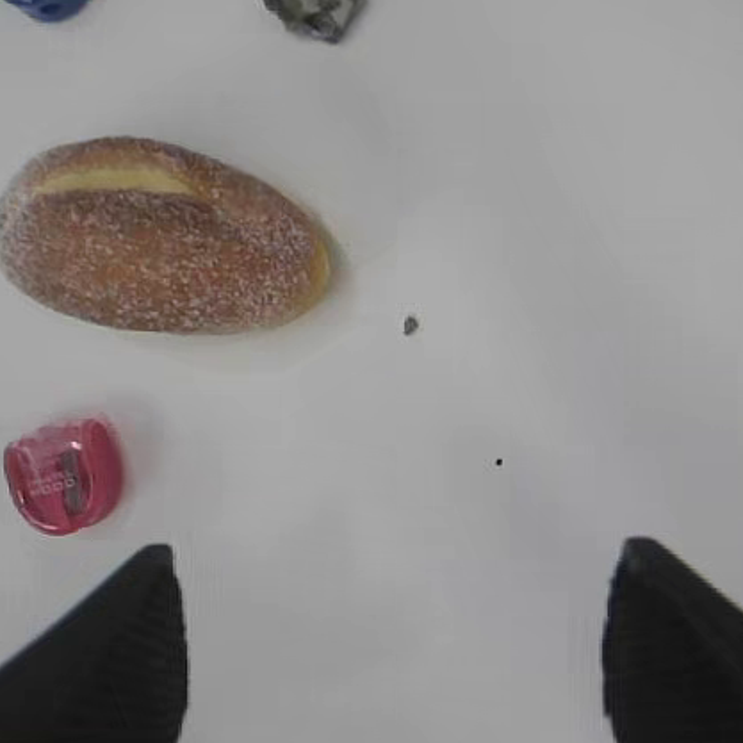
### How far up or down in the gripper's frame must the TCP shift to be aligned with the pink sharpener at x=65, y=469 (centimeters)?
In the gripper frame, the vertical correction needed to align with the pink sharpener at x=65, y=469 is 8.8 cm down.

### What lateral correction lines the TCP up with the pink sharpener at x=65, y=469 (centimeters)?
Compared with the fingertips, the pink sharpener at x=65, y=469 sits off to the side by 11.5 cm to the left.

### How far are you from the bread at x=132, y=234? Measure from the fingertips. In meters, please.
The bread at x=132, y=234 lies roughly 0.180 m from the fingertips.

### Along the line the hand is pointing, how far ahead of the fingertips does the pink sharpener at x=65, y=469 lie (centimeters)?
To be level with the pink sharpener at x=65, y=469, the gripper must still advance 18.1 cm.

